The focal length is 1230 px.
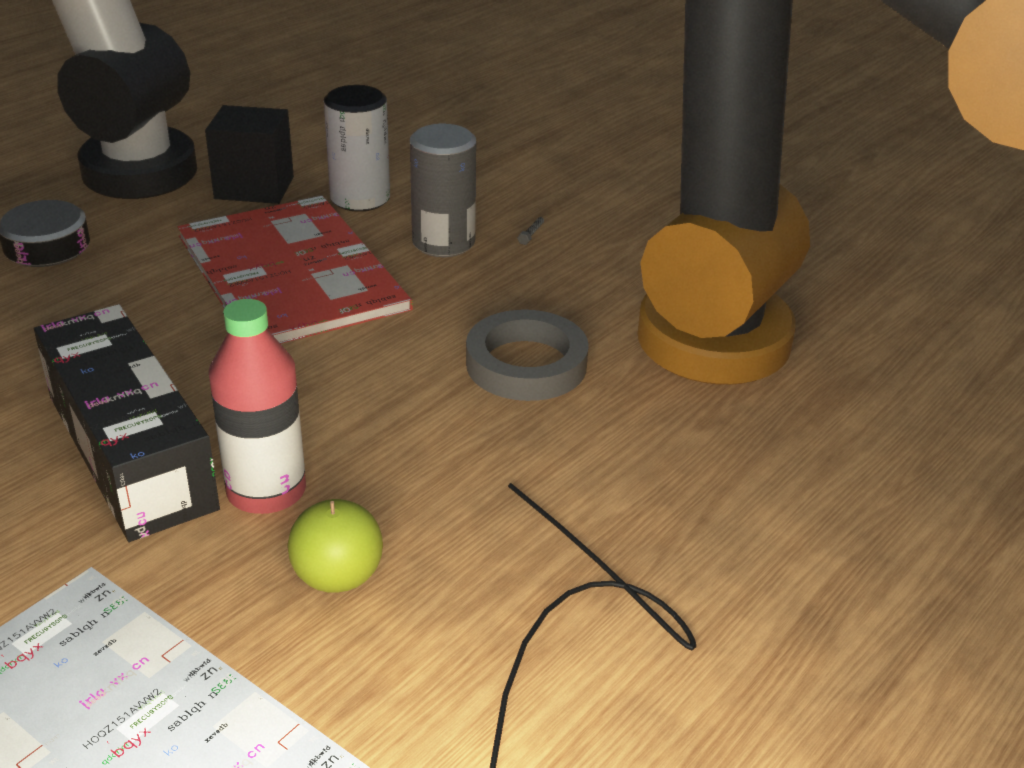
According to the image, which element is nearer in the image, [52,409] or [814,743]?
[814,743]

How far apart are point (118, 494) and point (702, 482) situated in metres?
0.450

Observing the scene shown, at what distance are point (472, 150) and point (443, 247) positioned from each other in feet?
0.346

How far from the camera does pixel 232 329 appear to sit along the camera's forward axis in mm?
869

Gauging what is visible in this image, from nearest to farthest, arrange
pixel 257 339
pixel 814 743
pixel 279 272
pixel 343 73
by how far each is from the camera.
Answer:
pixel 814 743, pixel 257 339, pixel 279 272, pixel 343 73

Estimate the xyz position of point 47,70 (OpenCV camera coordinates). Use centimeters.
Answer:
(-61.8, -41.7, 163.8)

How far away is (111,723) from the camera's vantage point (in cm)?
78.5

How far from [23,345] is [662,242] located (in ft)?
1.918

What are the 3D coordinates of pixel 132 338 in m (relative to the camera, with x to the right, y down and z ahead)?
(-0.310, -0.037, 1.005)

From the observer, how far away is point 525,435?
1035 mm

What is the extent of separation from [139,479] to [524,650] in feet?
1.001

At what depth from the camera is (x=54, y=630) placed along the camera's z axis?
84.6 cm

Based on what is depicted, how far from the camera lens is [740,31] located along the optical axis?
3.118 feet

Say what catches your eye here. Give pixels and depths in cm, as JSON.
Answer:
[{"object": "bottle", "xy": [257, 413], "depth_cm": 89.2}, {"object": "can", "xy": [357, 147], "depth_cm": 129.5}]

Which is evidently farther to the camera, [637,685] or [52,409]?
[52,409]

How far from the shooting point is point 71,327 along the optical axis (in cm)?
101.6

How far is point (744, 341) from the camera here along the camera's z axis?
3.596 feet

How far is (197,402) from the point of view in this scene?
106.0 cm
